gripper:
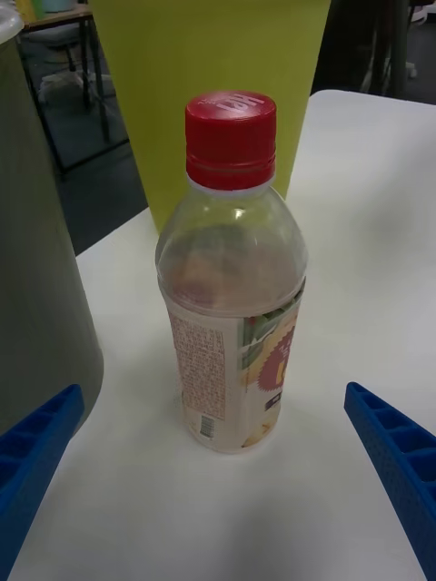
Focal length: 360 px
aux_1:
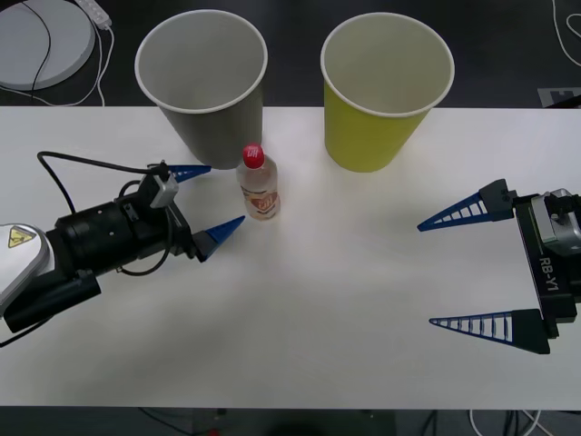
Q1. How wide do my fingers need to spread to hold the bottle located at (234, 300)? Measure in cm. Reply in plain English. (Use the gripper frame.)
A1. From the image, the width of the bottle located at (234, 300) is estimated at 6.4 cm.

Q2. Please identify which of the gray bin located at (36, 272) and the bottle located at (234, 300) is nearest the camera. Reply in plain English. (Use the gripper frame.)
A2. Of the gray bin located at (36, 272) and the bottle located at (234, 300), the camera is closer to the bottle.

